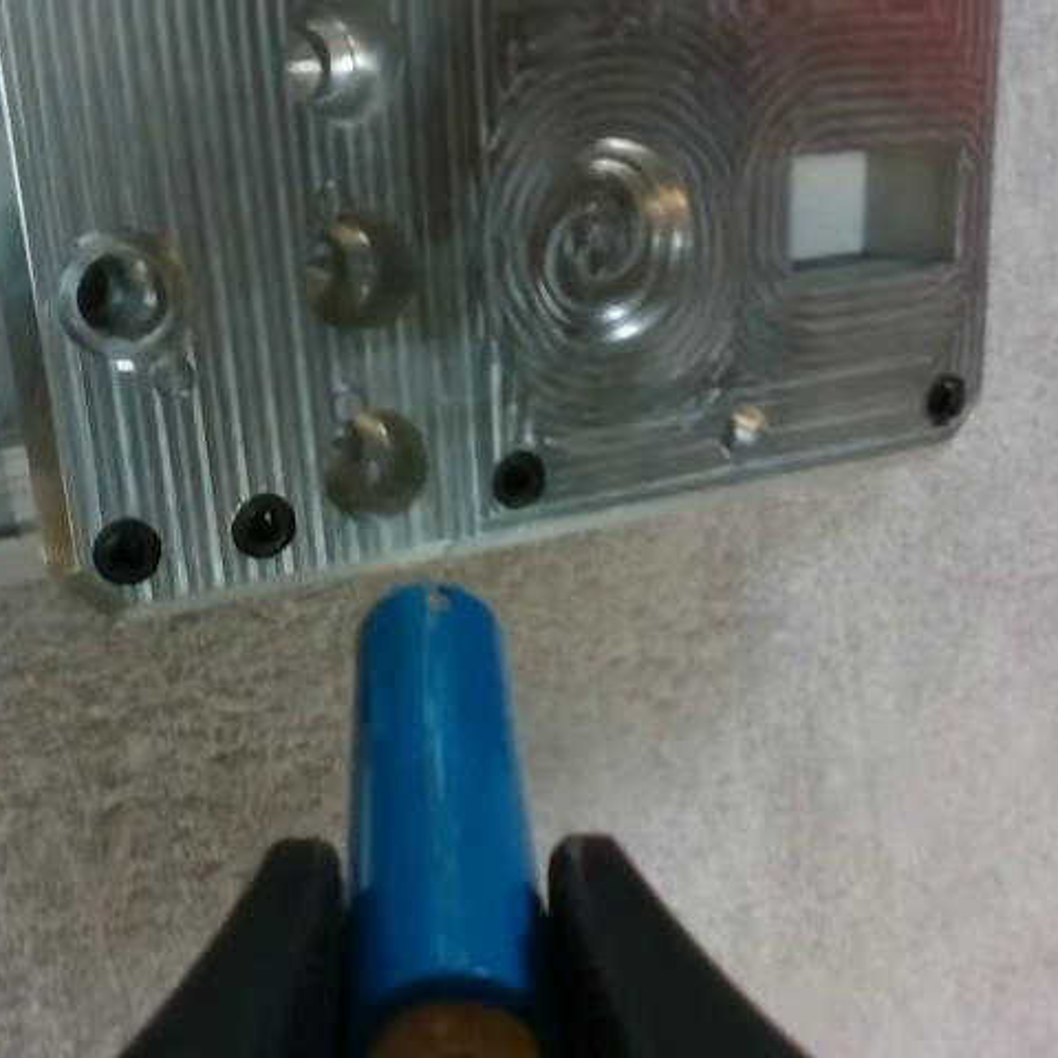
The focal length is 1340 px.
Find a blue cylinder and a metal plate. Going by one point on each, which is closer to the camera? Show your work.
Blue cylinder: at (444, 891), depth ≈ 10.3 cm
Metal plate: at (342, 254), depth ≈ 20.7 cm
Depths: 10.3 < 20.7
Closer to the camera: blue cylinder
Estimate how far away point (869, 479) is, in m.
0.34
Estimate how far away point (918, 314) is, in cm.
25.5
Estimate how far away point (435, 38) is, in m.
0.20
